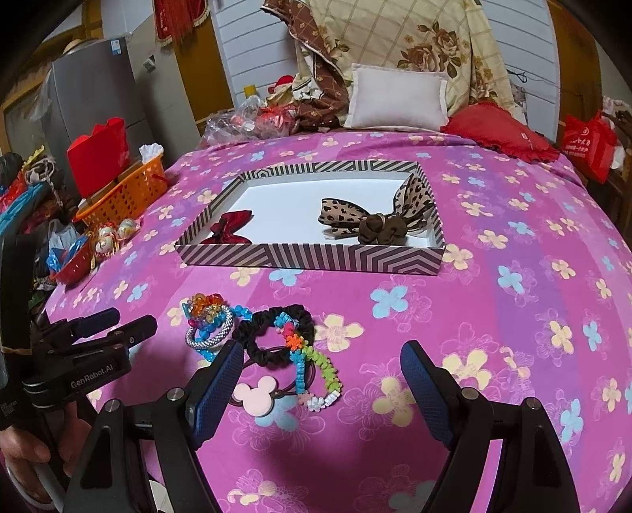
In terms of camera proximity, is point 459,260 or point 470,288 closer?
point 470,288

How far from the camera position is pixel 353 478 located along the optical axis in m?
0.123

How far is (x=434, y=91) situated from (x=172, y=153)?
173.4 cm

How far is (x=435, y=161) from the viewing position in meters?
0.431

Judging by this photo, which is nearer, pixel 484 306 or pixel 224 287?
pixel 484 306

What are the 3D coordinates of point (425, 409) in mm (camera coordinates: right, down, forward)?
(43, 51, 80)

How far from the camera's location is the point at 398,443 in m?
0.134

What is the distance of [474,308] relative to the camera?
19.5cm

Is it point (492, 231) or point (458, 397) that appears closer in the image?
point (458, 397)

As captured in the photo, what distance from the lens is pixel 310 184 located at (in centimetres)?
40.7

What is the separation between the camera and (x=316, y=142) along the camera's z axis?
60.9 centimetres

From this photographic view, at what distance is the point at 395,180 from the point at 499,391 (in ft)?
1.145

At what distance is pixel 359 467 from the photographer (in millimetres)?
127

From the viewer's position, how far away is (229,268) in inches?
11.45

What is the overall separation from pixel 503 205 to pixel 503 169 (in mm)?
203

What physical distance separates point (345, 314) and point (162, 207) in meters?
0.553

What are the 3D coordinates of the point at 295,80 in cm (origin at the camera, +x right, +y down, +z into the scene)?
(-10.2, -89.5, 81.6)

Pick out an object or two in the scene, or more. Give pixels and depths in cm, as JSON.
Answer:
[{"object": "striped box", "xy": [308, 258], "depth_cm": 24.8}, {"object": "black scrunchie", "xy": [273, 335], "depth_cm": 21.4}, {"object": "red bow", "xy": [229, 231], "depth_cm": 32.7}, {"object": "leopard bow", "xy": [375, 219], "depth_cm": 25.8}]
